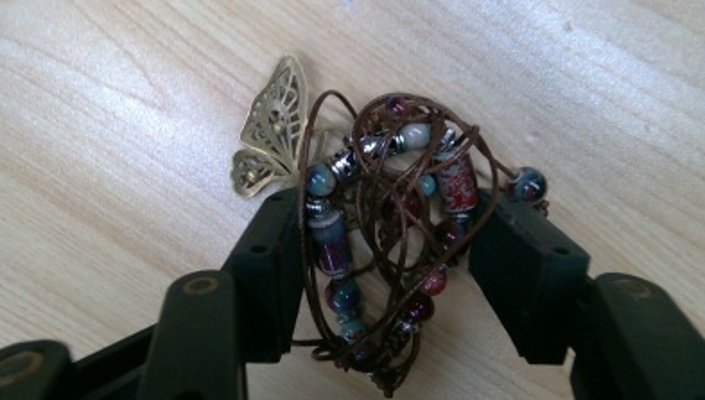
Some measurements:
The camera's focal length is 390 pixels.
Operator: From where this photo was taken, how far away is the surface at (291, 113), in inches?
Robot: About 4.1 in
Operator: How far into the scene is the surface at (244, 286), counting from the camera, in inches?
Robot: About 2.7 in
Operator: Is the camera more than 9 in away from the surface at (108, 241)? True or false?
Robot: False
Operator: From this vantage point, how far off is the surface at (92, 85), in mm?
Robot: About 104 mm
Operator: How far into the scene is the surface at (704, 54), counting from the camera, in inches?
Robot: About 3.7 in
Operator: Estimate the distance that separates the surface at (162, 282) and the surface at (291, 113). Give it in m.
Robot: About 0.062 m
